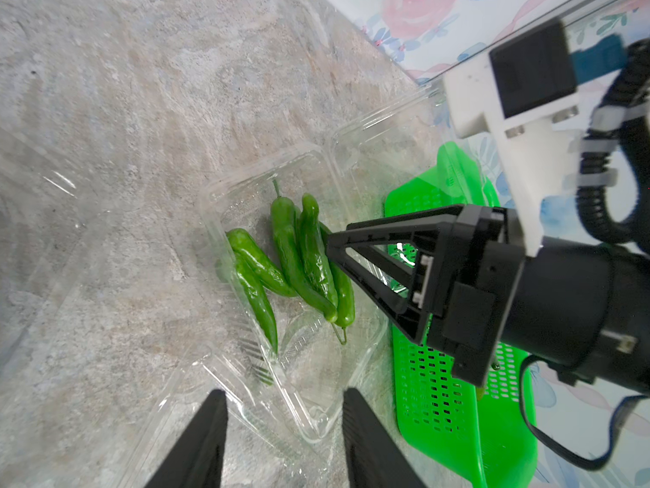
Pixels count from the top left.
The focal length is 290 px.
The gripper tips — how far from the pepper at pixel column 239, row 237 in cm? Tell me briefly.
Something like 12.9 cm.
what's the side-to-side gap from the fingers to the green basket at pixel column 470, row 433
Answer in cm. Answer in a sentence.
I'd say 16.9 cm to the right.
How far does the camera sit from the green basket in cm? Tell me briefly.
Looks like 26.2 cm.
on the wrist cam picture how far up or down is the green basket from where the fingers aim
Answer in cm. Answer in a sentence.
Jog 18.1 cm down.
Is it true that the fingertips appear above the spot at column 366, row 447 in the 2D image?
Yes.
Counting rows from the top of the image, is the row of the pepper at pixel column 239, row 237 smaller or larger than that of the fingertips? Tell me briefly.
The row number is smaller for the pepper at pixel column 239, row 237.
